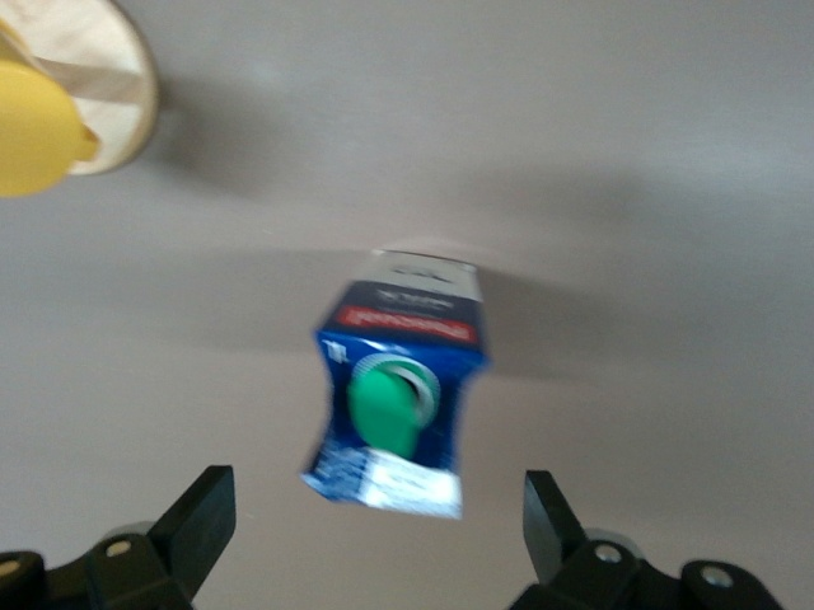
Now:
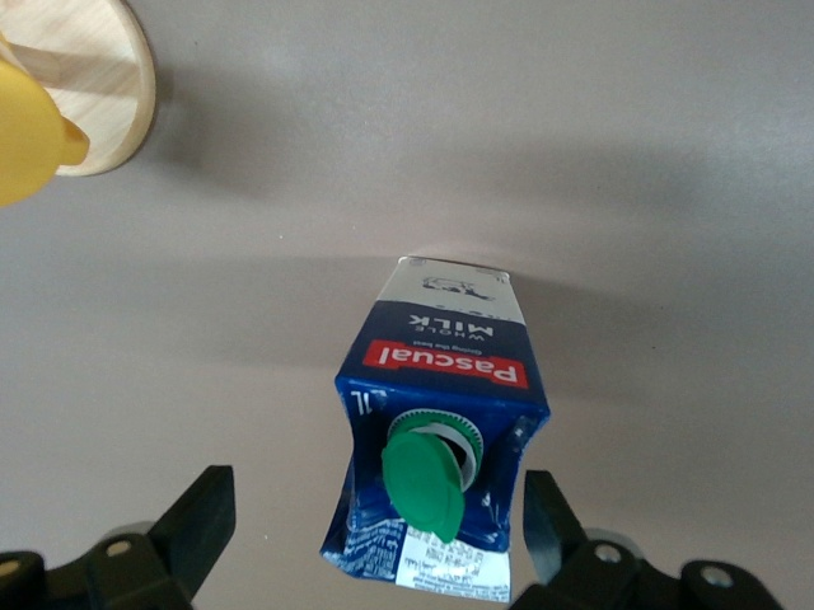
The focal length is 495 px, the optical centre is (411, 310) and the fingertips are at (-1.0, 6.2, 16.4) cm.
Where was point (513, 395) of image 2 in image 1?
[463, 347]
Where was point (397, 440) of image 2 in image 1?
[364, 379]
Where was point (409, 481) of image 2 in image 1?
[372, 409]
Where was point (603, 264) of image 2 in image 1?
[556, 260]
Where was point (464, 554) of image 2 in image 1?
[420, 476]
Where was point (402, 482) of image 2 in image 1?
[366, 410]
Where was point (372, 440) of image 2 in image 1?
[344, 383]
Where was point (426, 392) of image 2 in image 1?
[391, 344]
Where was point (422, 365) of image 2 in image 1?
[388, 325]
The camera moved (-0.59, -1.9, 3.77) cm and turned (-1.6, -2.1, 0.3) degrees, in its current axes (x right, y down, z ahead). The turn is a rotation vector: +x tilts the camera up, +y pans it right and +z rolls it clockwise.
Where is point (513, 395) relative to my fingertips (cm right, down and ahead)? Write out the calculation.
Match in image 1: (463, 347)
Lens distortion: small
Without the rotation = (463, 347) rotated by (1.6, 2.1, -0.3) degrees = (481, 333)
Disparity in y = 333 - 395 = -62 px
Pixels from centre = 333 - 310 = 23 px
Depth = (focal length × move down - pixels from centre × move ahead) / disparity = (495 × (-1.9) - 23 × 3.77) / (-62) = (-940.5 - 86.71) / (-62) = -1027.21 / (-62) = 16.6 cm
Right of the camera = (x - centre x) × depth / focal length = (513 - 411) × 16.6 / 495 = 3.4 cm
Down from the camera = (y - centre y) × depth / focal length = (395 - 310) × 16.6 / 495 = 2.9 cm
Offset = (right, down, depth) - fingertips = (3.4, 2.9, 16.6) - (-1.0, 6.2, 16.4) = (4.4, -3.3, 0.2) cm
Between the fingers? no
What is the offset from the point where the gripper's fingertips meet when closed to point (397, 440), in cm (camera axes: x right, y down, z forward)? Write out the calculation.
Match in image 1: (364, 379)
Lens distortion: small
Without the rotation = (364, 379) rotated by (1.6, 2.1, -0.3) degrees = (383, 365)
Disparity in y = 365 - 440 = -75 px
Pixels from centre = 365 - 310 = 55 px
Depth = (focal length × move down - pixels from centre × move ahead) / disparity = (495 × (-1.9) - 55 × 3.77) / (-75) = (-940.5 - 207.35) / (-75) = -1147.85 / (-75) = 15.3 cm
Right of the camera = (x - centre x) × depth / focal length = (397 - 411) × 15.3 / 495 = -0.4 cm
Down from the camera = (y - centre y) × depth / focal length = (440 - 310) × 15.3 / 495 = 4.0 cm
Offset = (right, down, depth) - fingertips = (-0.4, 4.0, 15.3) - (-1.0, 6.2, 16.4) = (0.6, -2.2, -1.1) cm
Between the fingers? no
